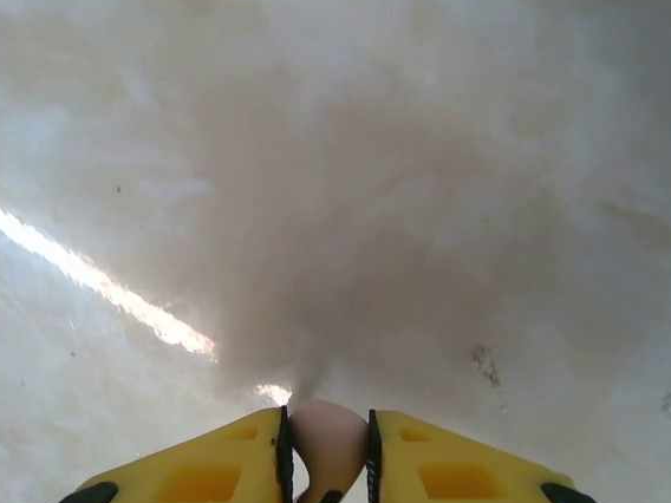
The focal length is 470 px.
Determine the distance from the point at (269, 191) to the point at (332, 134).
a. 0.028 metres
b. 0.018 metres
b
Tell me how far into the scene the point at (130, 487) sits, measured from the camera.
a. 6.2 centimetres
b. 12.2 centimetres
a
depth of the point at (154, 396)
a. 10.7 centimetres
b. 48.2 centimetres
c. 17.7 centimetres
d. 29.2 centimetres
a
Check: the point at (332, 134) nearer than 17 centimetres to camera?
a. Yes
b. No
a
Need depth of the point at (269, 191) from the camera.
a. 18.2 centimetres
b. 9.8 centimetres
b
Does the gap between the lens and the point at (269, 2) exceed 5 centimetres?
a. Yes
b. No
a
